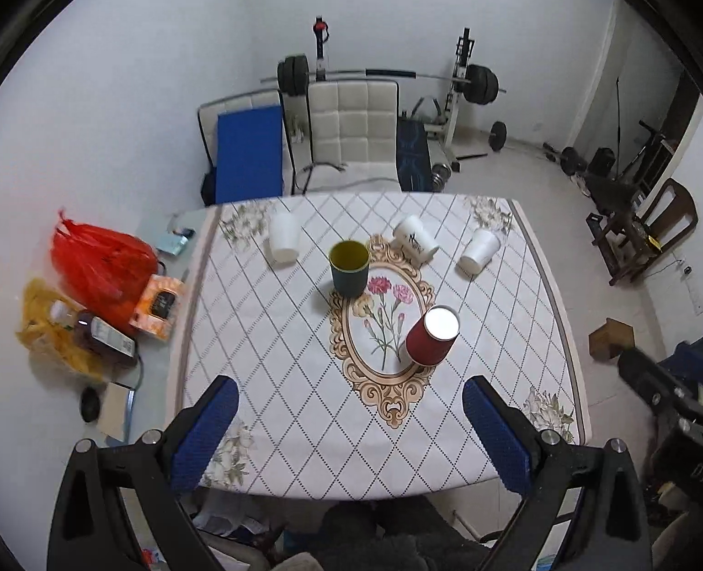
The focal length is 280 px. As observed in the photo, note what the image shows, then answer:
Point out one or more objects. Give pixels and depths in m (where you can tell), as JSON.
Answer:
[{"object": "red ribbed paper cup", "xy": [431, 336], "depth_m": 0.412}, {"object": "red bag", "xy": [95, 264]}, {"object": "table", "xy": [529, 305], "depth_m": 0.598}, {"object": "white chair", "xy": [354, 131], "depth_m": 1.380}]

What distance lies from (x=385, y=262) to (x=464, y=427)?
404 millimetres

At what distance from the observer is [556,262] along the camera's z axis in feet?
6.121

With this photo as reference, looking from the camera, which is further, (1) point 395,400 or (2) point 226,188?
(2) point 226,188

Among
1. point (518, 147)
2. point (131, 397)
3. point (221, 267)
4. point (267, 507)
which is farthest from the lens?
point (518, 147)

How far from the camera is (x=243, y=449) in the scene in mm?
427

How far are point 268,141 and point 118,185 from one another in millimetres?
762

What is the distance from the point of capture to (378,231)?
2.327ft

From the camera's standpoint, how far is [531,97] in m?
2.188

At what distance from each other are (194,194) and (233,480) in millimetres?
1224

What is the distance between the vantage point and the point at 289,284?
61.9 cm

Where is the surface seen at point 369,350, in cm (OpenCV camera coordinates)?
(3.5, 12.8, 53.9)

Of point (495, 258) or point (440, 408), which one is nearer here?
point (440, 408)

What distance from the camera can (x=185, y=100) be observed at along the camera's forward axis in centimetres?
91.2

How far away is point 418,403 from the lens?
483 mm

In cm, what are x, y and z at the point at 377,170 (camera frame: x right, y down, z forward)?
(14.6, -64.3, 147.9)

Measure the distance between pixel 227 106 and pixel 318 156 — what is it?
0.597m

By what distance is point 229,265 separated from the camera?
0.650 m
